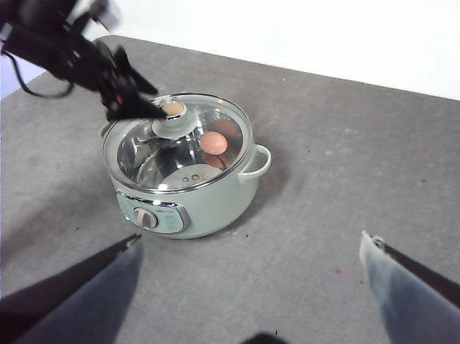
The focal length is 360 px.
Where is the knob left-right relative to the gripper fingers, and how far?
Roughly 168mm to the left.
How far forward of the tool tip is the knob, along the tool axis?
Roughly 361mm ahead of the tips.
